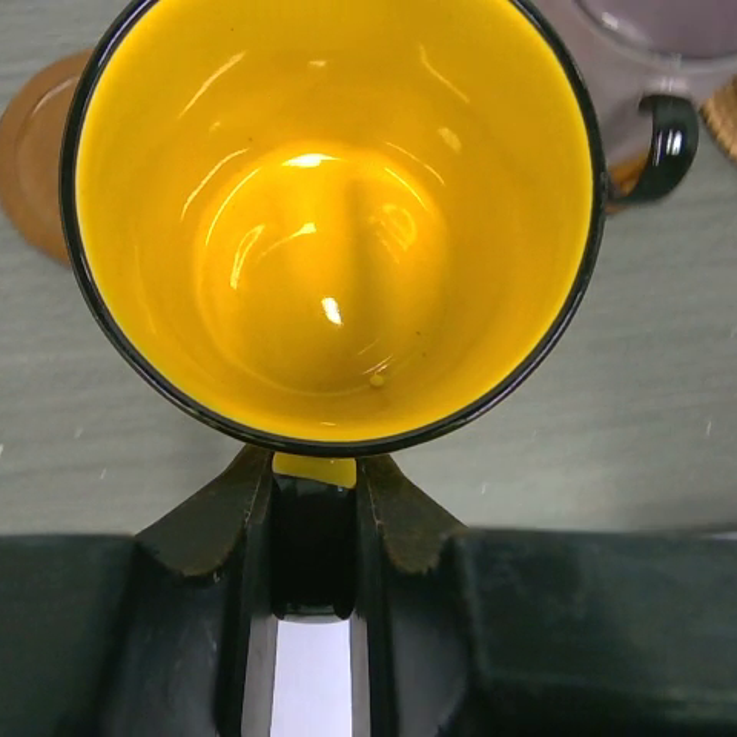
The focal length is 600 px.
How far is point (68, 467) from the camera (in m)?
0.269
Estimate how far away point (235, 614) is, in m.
0.071
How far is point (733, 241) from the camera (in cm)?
28.2
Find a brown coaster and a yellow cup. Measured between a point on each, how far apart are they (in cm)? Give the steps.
Brown coaster: at (28, 142), depth ~ 28.0 cm
Yellow cup: at (330, 203), depth ~ 14.0 cm
Gap across the image ~ 15.6 cm
Depth gap = 28.0 - 14.0 = 14.0 cm
Distance = sqrt(gap across the image**2 + depth gap**2) = sqrt(15.6**2 + 14.0**2) = 21.0 cm
